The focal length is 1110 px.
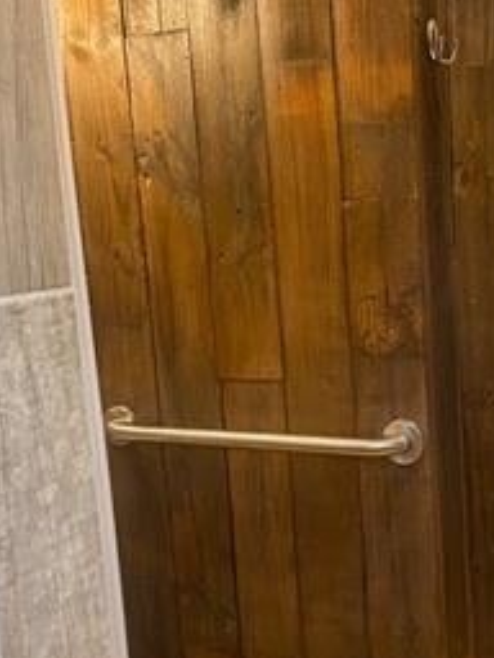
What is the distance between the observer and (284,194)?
6.24 ft

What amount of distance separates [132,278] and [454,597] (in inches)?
32.7

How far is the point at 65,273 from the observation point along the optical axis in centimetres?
107

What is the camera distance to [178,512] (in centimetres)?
212

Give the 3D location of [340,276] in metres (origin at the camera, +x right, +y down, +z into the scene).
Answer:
(0.16, -0.09, 1.86)

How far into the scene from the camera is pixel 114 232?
6.97 ft

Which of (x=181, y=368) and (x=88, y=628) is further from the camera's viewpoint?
(x=181, y=368)

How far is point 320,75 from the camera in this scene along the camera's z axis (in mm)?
1839

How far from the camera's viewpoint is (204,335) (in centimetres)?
203

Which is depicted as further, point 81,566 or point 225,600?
point 225,600

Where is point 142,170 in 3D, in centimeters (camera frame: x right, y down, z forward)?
(-18, -28, 207)

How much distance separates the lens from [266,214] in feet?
6.32

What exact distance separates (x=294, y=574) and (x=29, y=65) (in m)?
1.19

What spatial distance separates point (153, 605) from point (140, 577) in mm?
61

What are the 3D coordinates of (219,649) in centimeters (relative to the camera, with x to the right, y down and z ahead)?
(-5, 61, 211)

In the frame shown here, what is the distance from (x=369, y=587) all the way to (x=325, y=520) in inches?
5.5

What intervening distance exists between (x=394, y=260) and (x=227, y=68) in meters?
0.45

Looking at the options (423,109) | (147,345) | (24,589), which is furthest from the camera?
(147,345)

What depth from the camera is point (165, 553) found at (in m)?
2.15

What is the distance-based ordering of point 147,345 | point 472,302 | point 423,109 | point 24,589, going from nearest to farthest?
point 24,589, point 423,109, point 147,345, point 472,302

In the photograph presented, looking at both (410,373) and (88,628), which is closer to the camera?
(88,628)

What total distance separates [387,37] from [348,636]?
1018mm

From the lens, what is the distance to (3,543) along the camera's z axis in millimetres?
1007
